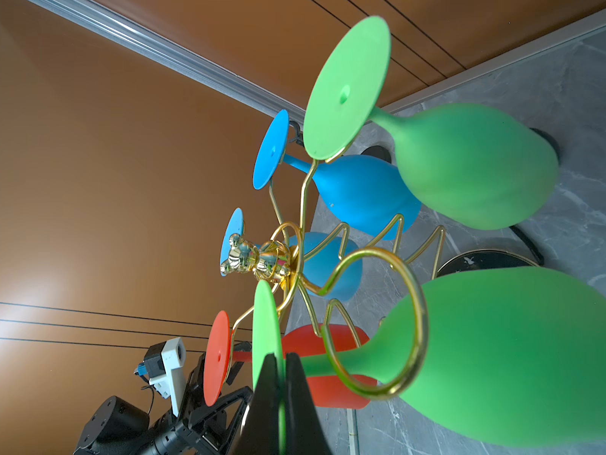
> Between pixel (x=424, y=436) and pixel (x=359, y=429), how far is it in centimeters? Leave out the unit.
12.8
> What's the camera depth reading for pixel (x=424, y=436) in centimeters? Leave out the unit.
36.7
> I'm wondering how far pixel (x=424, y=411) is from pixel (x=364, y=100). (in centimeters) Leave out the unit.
14.4
